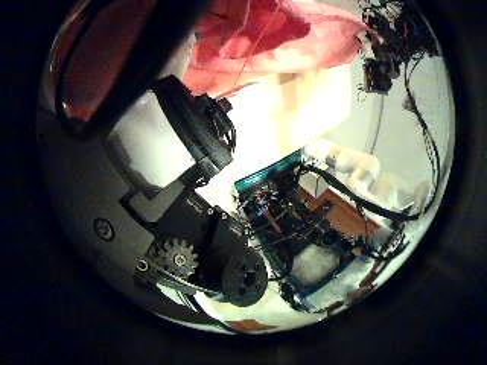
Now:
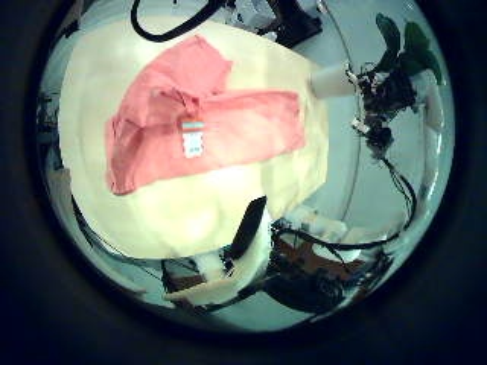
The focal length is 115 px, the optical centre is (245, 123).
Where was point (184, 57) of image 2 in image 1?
out of view
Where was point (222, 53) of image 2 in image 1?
out of view
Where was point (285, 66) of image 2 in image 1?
out of view
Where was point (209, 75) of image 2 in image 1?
out of view
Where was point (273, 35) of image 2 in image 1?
out of view
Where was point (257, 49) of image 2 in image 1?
out of view
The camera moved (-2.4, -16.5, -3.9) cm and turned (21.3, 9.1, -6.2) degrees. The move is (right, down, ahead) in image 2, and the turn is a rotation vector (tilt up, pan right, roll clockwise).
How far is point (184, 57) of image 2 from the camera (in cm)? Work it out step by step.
Same point in image 1: out of view, so can't triangulate
Depth ≈ 24.5 cm
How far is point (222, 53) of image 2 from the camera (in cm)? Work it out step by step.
Same point in image 1: out of view, so can't triangulate
Depth ≈ 30.1 cm
